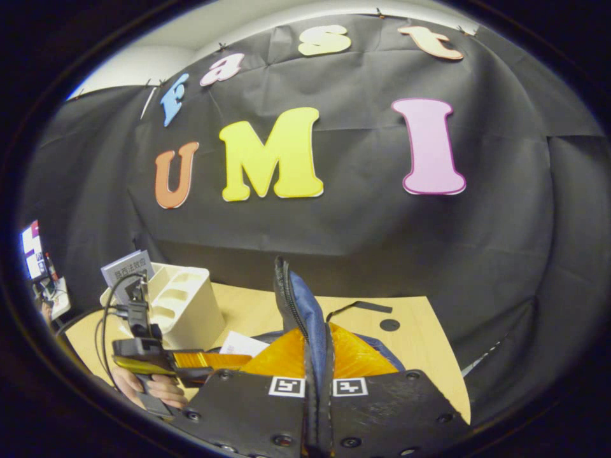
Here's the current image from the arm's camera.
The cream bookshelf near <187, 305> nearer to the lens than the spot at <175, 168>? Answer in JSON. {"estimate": true}
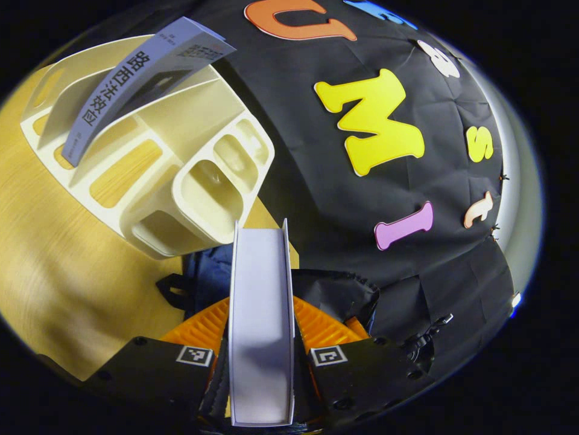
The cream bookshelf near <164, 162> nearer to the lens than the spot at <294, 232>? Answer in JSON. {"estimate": true}
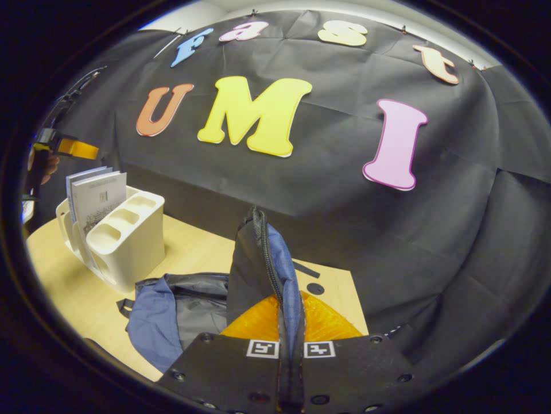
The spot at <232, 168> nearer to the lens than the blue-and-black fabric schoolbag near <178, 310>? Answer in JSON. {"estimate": false}
